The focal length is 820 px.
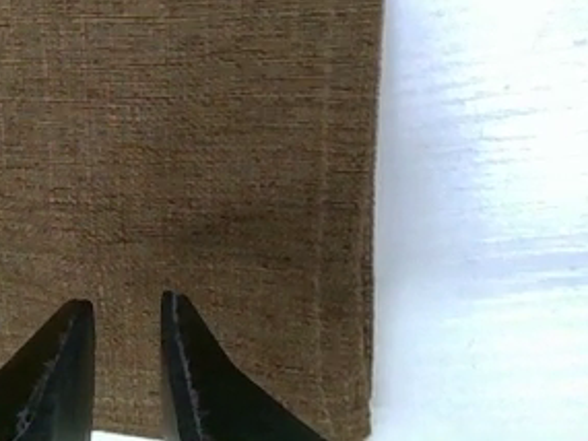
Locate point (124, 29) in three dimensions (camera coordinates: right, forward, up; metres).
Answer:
(-0.031, 0.148, 0.035)

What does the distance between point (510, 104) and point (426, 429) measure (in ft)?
0.23

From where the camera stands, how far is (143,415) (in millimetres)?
184

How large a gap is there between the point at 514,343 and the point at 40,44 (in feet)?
0.36

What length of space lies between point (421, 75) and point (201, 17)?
4.0 centimetres

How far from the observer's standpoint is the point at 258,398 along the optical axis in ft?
0.32

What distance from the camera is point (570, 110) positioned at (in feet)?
0.49

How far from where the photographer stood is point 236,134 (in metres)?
0.16

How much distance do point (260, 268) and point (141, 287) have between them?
0.03m

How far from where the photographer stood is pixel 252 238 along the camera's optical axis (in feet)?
0.54

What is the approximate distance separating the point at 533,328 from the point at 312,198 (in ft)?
0.16

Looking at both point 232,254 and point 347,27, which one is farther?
point 232,254

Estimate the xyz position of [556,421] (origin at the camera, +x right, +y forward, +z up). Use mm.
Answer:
(52, 175, -41)

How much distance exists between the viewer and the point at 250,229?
163mm

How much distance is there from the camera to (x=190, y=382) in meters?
0.10

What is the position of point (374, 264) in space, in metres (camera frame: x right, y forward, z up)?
(0.015, 0.164, -0.009)

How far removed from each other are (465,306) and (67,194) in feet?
0.27

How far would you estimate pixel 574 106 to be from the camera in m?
0.15

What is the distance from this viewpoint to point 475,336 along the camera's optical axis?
0.553 feet
